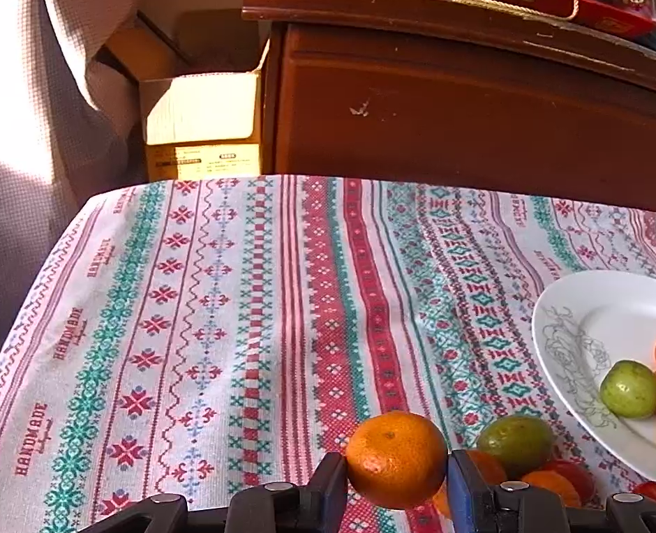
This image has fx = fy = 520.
Looking through the camera, the mandarin at pixel (x=395, y=458) is about 13.7 cm away.
Looking through the camera, the surface at (x=571, y=386) is about 24.1 cm away.
Looking through the camera, the cardboard box at pixel (x=204, y=122) is about 52.3 cm away.
Looking through the camera, the dark wooden cabinet at pixel (x=497, y=101) is about 39.2 cm away.
Looking through the camera, the patterned tablecloth at pixel (x=232, y=345) is about 26.9 cm away.
Looking through the camera, the surface at (x=210, y=418) is about 22.2 cm away.
Of the surface at (x=557, y=342) and the surface at (x=477, y=141), the more remote from the camera is the surface at (x=477, y=141).
The camera depth at the surface at (x=527, y=364) is 27.3 cm.
